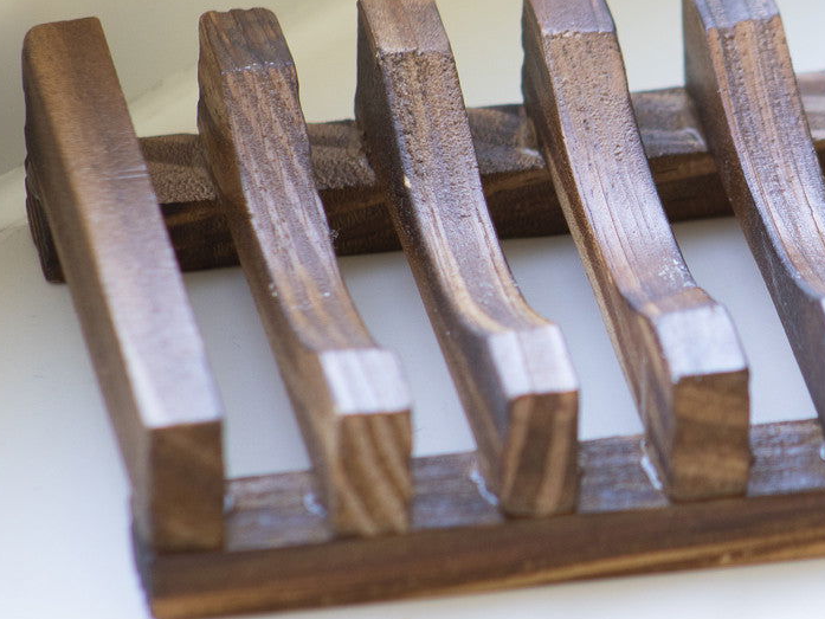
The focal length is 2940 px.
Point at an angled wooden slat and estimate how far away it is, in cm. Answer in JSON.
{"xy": [124, 284], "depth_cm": 29.0}
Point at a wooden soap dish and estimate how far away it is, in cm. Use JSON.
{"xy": [645, 285], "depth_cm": 29.8}
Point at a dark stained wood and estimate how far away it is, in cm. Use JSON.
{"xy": [700, 530], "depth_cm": 29.3}
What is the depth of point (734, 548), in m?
0.29
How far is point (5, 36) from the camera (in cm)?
33.7
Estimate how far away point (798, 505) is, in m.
0.29
